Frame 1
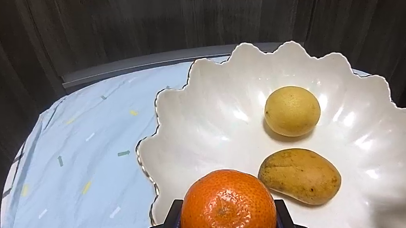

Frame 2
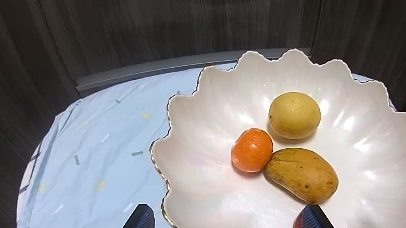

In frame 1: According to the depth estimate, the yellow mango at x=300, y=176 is 20 cm from the camera.
